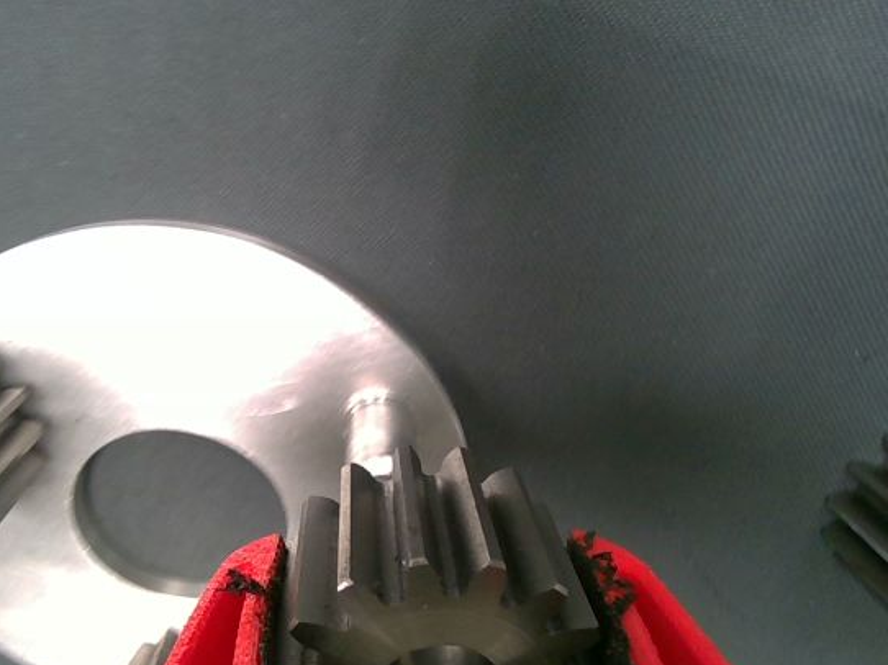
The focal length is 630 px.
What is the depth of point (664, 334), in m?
0.139
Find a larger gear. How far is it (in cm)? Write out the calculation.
Location: (441, 623)
Edge pixels: (287, 604), (599, 634)
Apparent span = √((599 − 287)² + (634 − 604)²) = 313 px
True span ≈ 3.7 cm
Depth = focal length × true span ÷ apparent span = 630 × 3.7 ÷ 313 = 7.4 cm
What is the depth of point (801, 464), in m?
0.154
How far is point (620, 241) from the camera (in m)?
0.129
